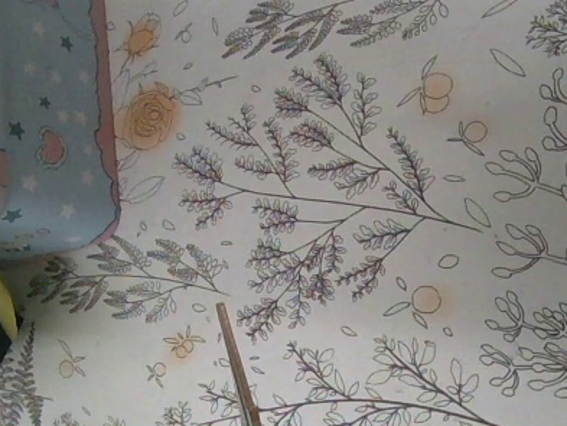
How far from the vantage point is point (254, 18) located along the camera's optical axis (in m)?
0.23

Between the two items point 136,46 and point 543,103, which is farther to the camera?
point 136,46

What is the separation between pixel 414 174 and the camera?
18.7 cm

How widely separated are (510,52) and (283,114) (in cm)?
7.9

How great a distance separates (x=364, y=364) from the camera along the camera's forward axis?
0.18m

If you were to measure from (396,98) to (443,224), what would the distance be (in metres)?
0.05

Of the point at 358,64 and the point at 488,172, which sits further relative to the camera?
the point at 358,64

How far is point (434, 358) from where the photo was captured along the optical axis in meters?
0.17

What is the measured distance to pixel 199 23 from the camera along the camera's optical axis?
0.24 metres

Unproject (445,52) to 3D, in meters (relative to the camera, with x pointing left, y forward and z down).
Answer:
(-0.053, 0.189, -0.052)

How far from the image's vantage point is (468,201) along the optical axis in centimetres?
17.8

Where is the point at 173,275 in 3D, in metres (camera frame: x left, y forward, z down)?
(0.044, 0.224, 0.025)

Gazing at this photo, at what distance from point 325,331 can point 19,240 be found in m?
0.12

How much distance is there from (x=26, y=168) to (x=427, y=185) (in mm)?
137

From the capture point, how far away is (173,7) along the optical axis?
0.808 ft

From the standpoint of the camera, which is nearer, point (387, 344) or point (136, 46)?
point (387, 344)

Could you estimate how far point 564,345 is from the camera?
159 mm

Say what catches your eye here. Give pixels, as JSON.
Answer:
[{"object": "key", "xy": [244, 381]}]
